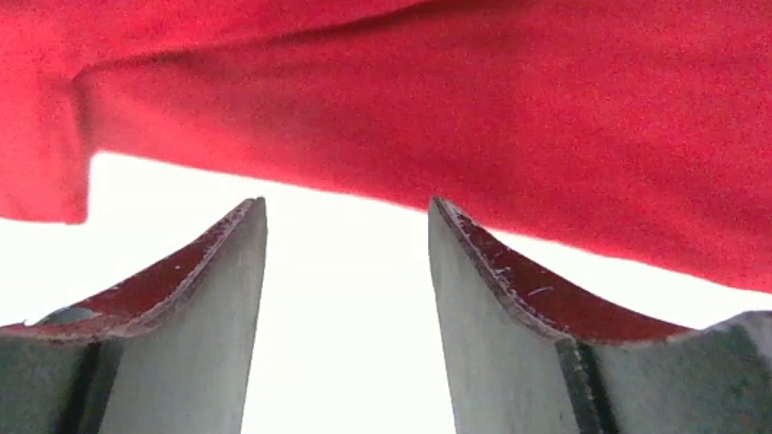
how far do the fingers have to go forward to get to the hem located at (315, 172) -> I'd say 66mm.
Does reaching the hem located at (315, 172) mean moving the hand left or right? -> That's left.
